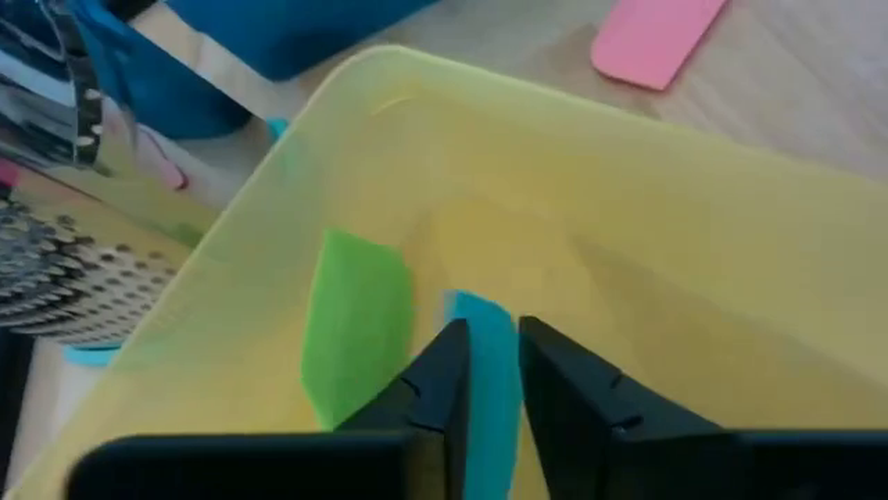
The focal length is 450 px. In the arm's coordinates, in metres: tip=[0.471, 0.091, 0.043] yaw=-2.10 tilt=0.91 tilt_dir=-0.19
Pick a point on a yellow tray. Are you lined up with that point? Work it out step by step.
Yellow tray: at (688, 247)
Going straight down, the gripper lands at: (532, 371)
Error right in the image ≈ 0.053 m
Error up in the image ≈ 0.033 m
Image right, in the arm's axes = (cos(yaw), sin(yaw)) = (cos(-2.10), sin(-2.10)) = (-0.505, -0.863)
Image up, in the arm's axes = (-sin(yaw), cos(yaw)) = (0.863, -0.505)
Move = error right × image right + error up × image up = 0.053 × (-0.505, -0.863) + 0.033 × (0.863, -0.505) = (0.002, -0.062) m
Goal = tip + move = (0.471, 0.091) + (0.002, -0.062) = (0.473, 0.029) m
Length of the move = √(0.002² + (-0.062)²) = 0.062 m
Lined up (within 0.02 m)? 0.062 ≥ 0.02, so no
